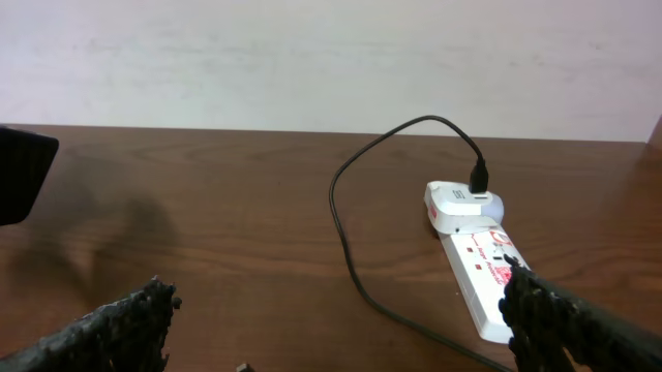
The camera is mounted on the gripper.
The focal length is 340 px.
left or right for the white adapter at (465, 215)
Right
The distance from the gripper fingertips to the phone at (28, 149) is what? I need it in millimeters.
251 millimeters
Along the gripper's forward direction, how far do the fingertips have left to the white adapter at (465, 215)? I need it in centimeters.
22 centimeters
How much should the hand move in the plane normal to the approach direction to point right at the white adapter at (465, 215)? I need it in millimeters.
134 millimeters right; 93 millimeters down
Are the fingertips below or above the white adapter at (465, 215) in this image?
Below
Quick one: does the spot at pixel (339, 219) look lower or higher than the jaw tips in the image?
Higher
